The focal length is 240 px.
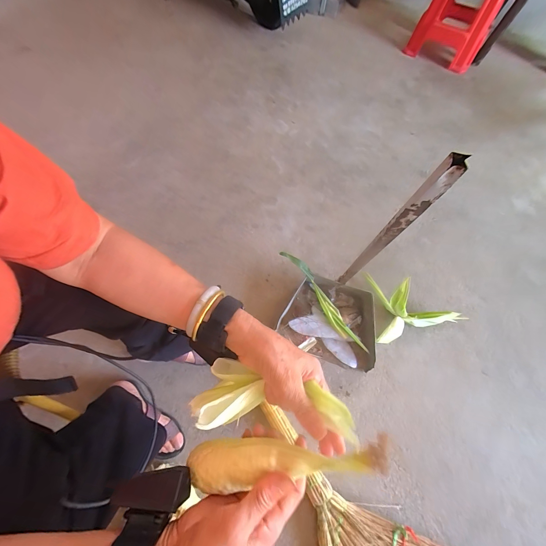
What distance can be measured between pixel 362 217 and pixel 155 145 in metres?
0.97

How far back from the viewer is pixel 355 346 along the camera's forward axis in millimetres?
749

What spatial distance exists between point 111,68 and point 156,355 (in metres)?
1.54

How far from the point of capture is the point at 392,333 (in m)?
0.77

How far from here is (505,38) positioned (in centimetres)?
126.9

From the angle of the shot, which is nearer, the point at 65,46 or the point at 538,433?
the point at 538,433

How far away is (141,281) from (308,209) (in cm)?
84.7

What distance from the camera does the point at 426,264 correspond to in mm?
894

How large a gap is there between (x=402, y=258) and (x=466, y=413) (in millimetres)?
516

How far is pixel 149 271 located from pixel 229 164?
0.96 m

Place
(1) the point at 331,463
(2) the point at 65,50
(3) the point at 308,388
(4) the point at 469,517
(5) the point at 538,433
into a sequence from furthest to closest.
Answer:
(2) the point at 65,50 → (5) the point at 538,433 → (4) the point at 469,517 → (3) the point at 308,388 → (1) the point at 331,463

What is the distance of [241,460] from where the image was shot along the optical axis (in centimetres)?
23.8

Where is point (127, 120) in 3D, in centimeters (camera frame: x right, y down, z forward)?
(-69.1, -72.3, 114.4)

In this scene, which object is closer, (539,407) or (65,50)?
(539,407)

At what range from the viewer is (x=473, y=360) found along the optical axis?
75.9cm

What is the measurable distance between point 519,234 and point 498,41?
117.8cm

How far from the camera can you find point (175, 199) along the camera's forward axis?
0.98 metres

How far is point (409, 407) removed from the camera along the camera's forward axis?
0.71 metres

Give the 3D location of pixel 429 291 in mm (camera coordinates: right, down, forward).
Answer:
(563, 65, 865)

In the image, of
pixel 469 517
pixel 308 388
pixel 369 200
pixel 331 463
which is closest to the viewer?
pixel 331 463

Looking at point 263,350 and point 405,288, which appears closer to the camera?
point 263,350

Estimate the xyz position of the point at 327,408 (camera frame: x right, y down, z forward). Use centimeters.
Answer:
(5.6, 13.7, 24.4)

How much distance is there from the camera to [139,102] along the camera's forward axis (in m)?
1.18
